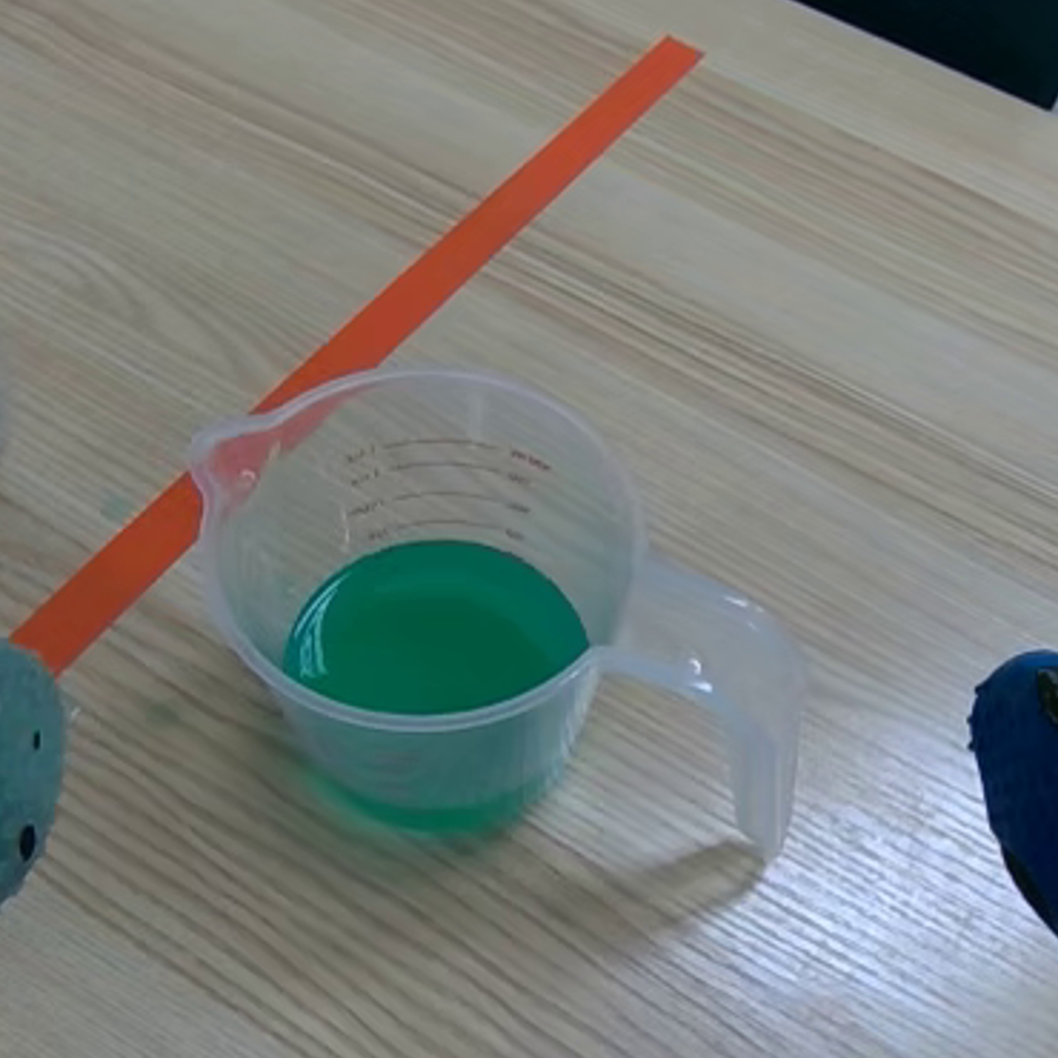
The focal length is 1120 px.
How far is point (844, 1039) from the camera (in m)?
0.279
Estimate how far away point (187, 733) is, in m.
0.299
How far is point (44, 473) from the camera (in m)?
0.336
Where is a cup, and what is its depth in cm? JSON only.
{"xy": [384, 458], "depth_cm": 27.2}
